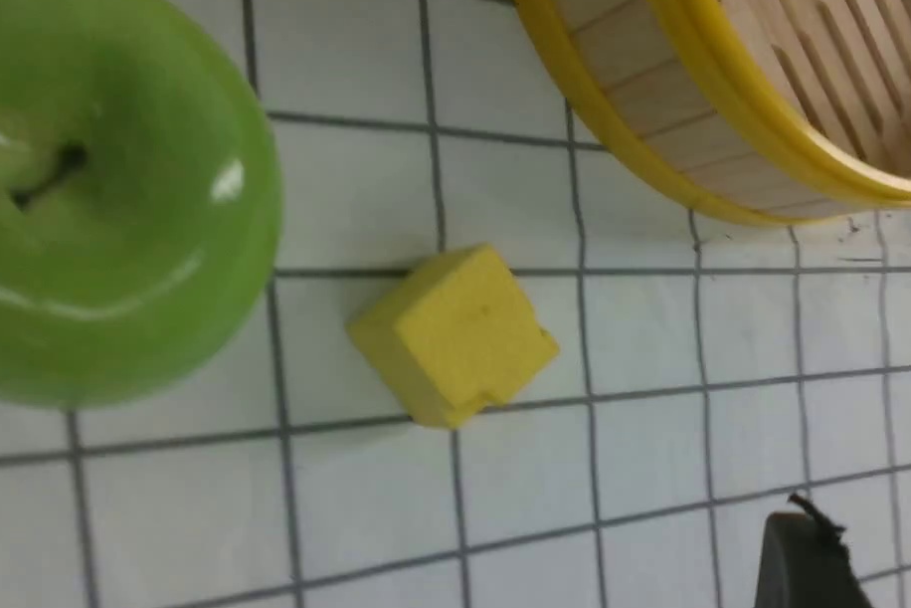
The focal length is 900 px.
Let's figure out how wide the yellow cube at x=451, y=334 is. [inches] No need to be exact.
around 2 inches

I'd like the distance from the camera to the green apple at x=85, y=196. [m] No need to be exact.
around 0.15 meters

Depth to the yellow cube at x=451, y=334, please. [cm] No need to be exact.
around 22 centimeters

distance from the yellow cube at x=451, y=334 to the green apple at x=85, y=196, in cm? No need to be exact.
around 9 centimeters

